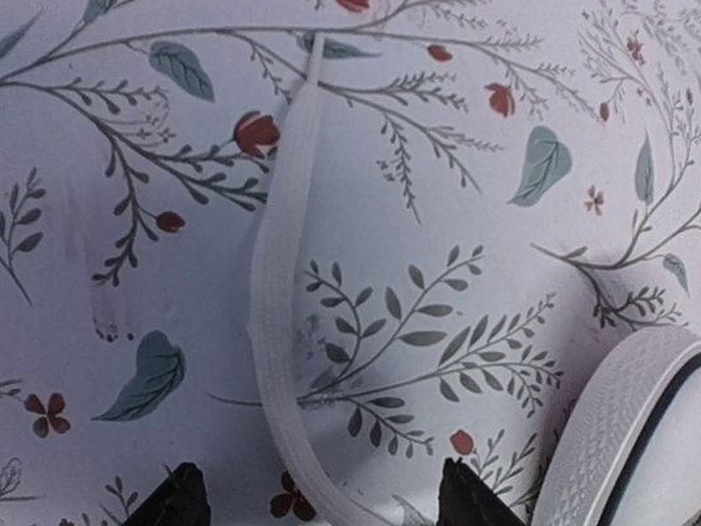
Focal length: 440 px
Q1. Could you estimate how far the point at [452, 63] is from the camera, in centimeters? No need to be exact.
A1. 12 centimeters

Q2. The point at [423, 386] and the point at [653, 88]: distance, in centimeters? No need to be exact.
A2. 17 centimeters

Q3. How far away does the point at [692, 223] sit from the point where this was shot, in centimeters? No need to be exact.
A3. 16 centimeters

